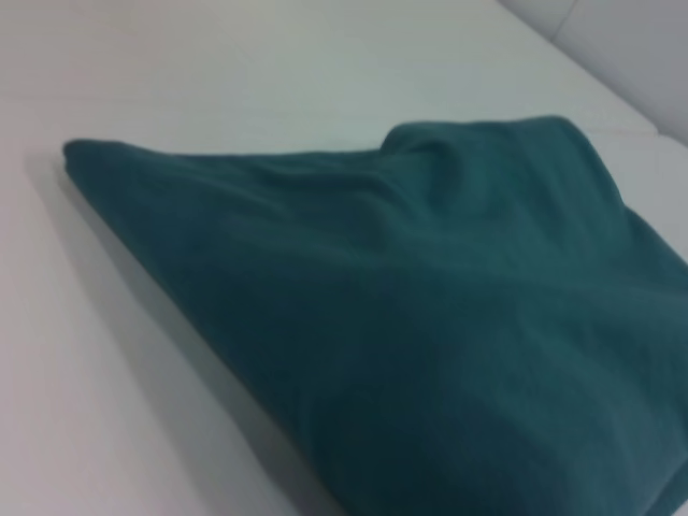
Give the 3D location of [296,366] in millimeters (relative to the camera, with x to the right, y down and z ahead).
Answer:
(-13, 34, 211)

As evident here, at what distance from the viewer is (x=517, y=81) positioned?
0.639 meters

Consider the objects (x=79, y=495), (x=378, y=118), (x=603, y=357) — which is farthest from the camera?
(x=378, y=118)

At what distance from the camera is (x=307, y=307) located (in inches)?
8.43

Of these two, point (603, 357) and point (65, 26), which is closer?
point (603, 357)

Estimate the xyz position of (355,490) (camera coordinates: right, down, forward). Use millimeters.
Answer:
(6, 69, 199)

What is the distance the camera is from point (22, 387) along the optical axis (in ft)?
0.632

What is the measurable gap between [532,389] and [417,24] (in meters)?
0.517

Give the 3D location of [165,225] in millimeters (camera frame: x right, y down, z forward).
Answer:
(-64, -14, 245)

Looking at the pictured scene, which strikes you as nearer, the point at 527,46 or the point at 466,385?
the point at 466,385

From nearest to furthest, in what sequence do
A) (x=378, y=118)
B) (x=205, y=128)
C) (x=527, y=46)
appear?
(x=205, y=128) → (x=378, y=118) → (x=527, y=46)

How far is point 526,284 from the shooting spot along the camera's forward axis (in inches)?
9.16

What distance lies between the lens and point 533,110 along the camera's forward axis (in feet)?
1.931

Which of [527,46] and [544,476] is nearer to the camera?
[544,476]

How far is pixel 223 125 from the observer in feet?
1.148

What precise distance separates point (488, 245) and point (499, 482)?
10.5 cm

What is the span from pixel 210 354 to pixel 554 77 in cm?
59.3

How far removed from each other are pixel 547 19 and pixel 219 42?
545 millimetres

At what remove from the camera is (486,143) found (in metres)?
0.324

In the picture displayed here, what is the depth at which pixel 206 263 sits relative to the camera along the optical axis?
9.17 inches

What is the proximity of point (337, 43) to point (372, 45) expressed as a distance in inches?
1.72

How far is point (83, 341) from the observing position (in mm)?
213

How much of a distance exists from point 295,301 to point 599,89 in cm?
64.7
